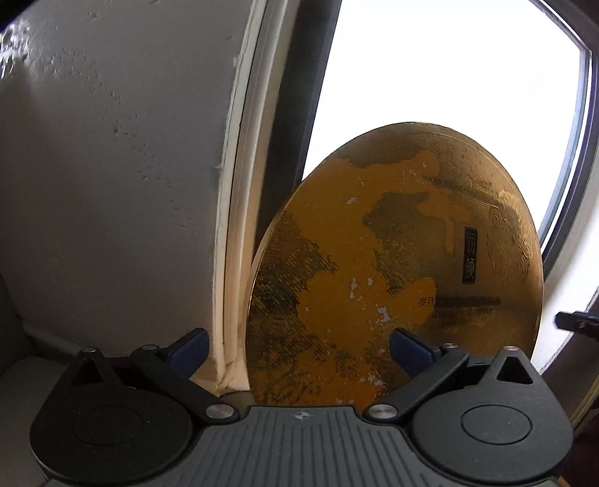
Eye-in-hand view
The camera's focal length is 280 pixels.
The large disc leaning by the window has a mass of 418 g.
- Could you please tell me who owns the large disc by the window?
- Sorry, the photo can't show that.
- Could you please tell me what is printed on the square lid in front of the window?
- The lid in front of the window is actually round rather than square, and it has some small dark lettering and a dark rectangular label on it.
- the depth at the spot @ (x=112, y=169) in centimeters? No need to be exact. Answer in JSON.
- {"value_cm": 18}
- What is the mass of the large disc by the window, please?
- It is 418 g.
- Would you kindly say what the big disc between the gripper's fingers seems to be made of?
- It seems to be made of metal, with a worn, shiny finish.
